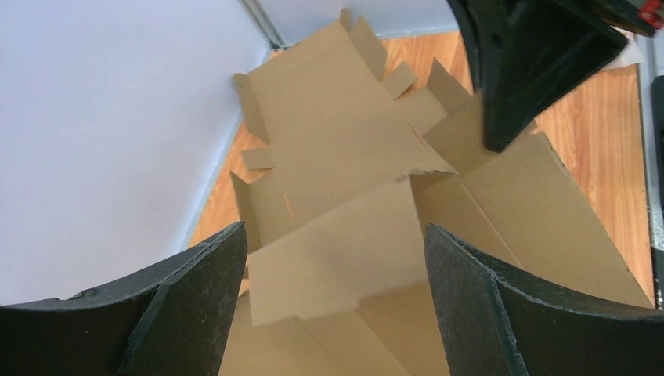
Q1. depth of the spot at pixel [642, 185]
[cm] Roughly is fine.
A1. 42 centimetres

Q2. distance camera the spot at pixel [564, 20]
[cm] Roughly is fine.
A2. 15 centimetres

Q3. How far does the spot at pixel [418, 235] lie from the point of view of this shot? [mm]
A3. 180 millimetres

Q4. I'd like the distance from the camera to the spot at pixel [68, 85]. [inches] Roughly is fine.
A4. 19 inches

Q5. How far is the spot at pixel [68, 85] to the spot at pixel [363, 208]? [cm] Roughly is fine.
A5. 52 centimetres

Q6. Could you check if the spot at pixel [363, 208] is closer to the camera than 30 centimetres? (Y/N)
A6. Y

